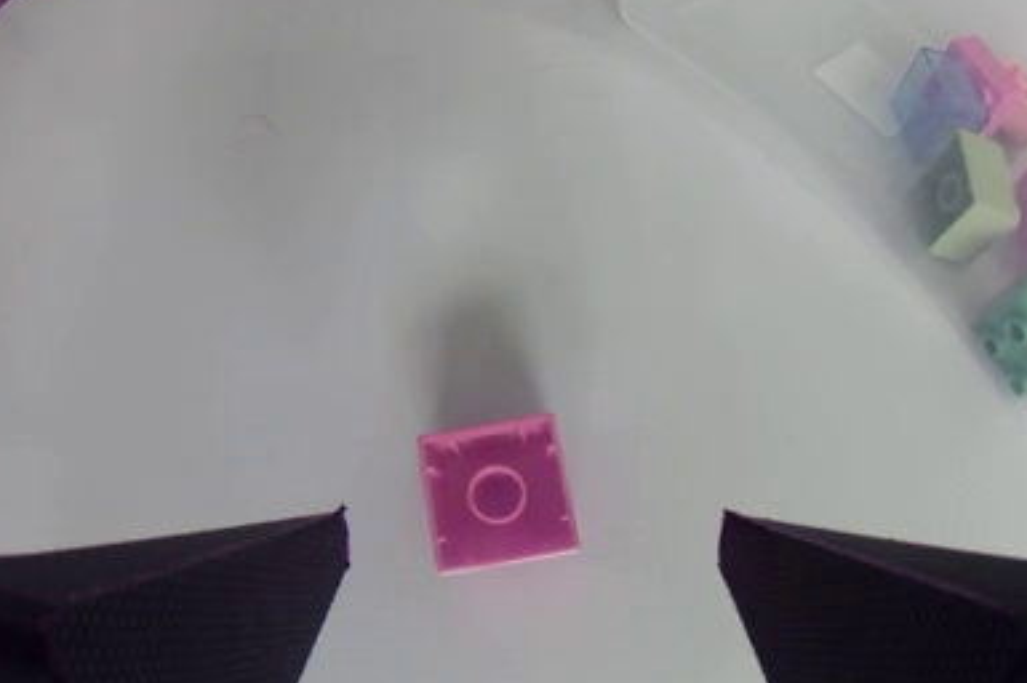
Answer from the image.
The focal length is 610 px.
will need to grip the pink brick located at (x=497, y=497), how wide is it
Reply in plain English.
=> 3.1 cm
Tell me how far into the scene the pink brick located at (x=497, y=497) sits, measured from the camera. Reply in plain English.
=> The pink brick located at (x=497, y=497) sits about 13.1 cm away.
